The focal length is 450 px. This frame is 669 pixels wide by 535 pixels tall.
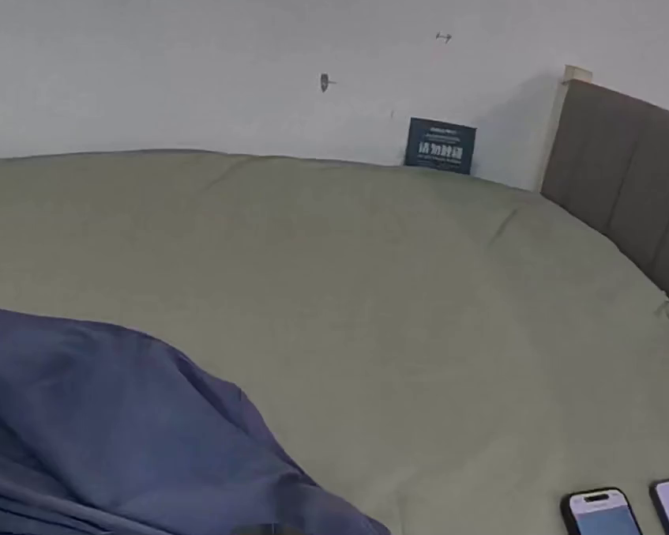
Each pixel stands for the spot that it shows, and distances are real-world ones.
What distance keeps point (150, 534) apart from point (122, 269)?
365 mm

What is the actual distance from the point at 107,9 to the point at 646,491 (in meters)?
1.275

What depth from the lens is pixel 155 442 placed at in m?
0.280

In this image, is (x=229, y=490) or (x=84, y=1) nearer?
(x=229, y=490)

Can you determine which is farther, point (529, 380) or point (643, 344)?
point (643, 344)

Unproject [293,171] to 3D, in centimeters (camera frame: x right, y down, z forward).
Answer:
(-8.2, -20.2, 92.5)

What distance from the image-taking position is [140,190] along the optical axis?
0.745 meters

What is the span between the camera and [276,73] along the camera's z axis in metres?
1.001

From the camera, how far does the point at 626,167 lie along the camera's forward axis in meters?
0.733

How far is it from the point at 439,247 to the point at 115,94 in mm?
850

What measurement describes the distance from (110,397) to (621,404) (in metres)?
0.490

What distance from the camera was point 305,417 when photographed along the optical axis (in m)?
0.351

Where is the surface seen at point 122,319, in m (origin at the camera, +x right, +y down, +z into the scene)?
(-0.215, 0.050, 0.421)

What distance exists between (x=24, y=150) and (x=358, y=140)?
88.4 cm

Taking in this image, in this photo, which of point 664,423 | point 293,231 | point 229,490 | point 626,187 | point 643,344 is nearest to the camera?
point 229,490

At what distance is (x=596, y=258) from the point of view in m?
0.685

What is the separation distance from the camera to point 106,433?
10.93 inches

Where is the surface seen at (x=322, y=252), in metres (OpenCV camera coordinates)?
(-0.016, -0.020, 0.605)

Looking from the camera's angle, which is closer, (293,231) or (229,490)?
(229,490)

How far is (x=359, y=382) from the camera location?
396 millimetres

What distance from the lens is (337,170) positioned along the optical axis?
0.965 metres

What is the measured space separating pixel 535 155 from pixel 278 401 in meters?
1.053

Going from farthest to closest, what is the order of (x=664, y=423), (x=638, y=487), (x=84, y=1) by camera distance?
(x=84, y=1) → (x=664, y=423) → (x=638, y=487)
